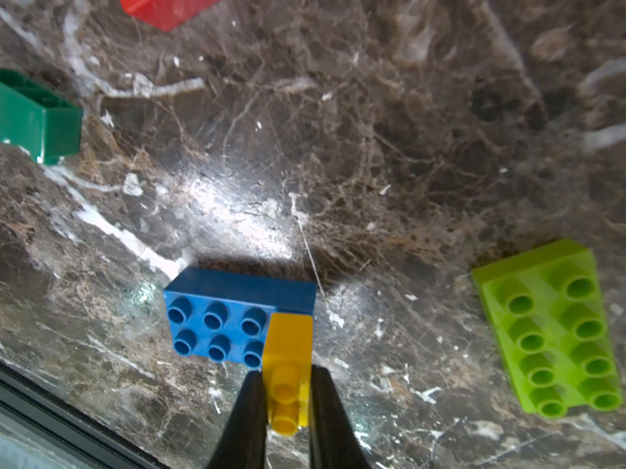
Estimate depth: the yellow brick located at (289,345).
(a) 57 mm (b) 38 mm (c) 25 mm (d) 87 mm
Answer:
d
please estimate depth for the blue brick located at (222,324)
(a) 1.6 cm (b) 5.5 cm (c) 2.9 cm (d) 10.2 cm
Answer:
d
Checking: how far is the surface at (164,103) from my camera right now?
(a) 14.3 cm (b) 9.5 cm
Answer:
b
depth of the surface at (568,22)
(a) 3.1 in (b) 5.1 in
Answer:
a
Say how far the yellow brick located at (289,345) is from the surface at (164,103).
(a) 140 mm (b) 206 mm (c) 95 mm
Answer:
c
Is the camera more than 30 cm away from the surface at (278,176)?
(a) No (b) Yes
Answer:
a
